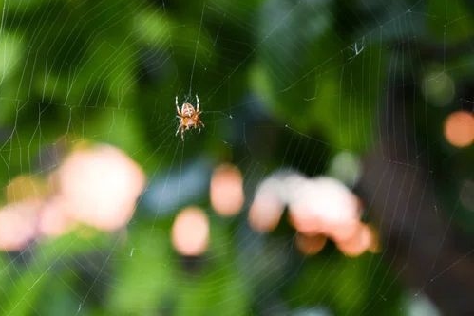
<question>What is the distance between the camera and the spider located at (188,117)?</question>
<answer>Its depth is about 324 mm.</answer>
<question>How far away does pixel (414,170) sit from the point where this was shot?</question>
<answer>It's roughly 250 mm from the lens.</answer>
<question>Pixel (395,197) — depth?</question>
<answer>Roughly 252 mm.</answer>
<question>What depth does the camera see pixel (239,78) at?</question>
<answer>It's 243 mm away.</answer>
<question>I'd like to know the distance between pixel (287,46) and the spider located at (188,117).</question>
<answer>Straight line: 93 mm.</answer>
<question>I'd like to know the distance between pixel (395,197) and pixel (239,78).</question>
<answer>That's roughly 63 mm.</answer>
